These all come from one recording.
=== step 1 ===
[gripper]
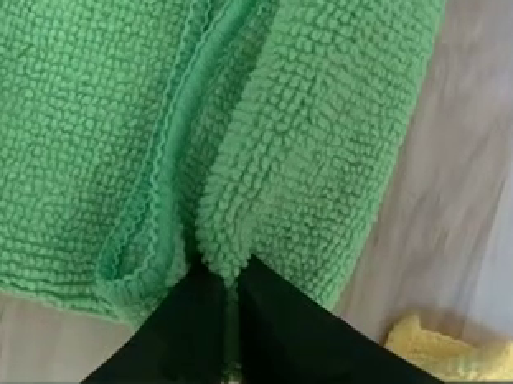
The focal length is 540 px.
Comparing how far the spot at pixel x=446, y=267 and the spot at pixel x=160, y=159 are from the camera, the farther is the spot at pixel x=446, y=267.
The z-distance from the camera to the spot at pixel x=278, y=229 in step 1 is 4in.
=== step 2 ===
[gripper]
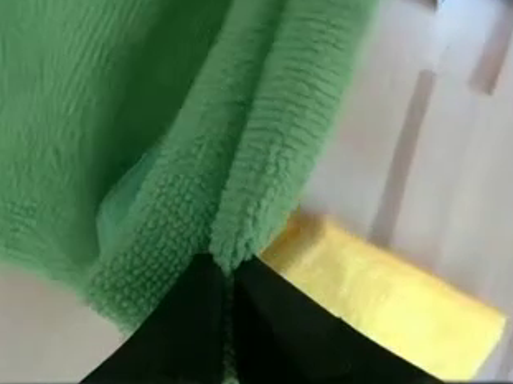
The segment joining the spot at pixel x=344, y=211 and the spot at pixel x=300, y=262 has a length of 1in.
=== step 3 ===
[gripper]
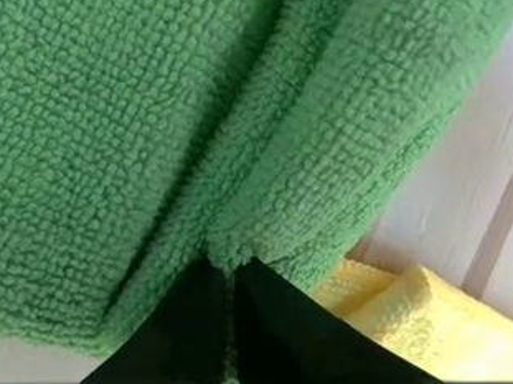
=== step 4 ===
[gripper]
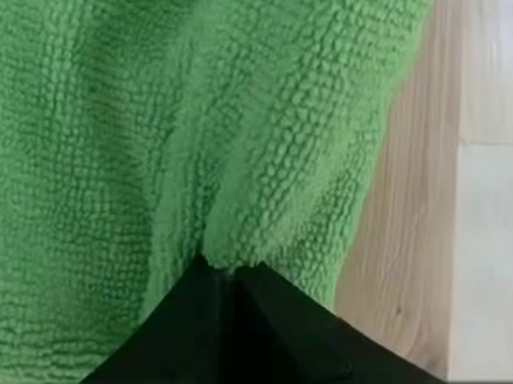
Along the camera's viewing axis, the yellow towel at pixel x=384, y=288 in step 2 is 8in out.
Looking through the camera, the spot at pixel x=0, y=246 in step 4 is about 4in away.
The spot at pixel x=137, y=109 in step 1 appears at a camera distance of 4in.
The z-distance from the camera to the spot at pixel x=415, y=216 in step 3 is 6in.
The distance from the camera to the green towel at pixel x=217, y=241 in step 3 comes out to 4in.
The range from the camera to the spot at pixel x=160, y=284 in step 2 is 4in.
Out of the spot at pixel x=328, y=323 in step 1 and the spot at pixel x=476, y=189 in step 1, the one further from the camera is the spot at pixel x=476, y=189 in step 1.
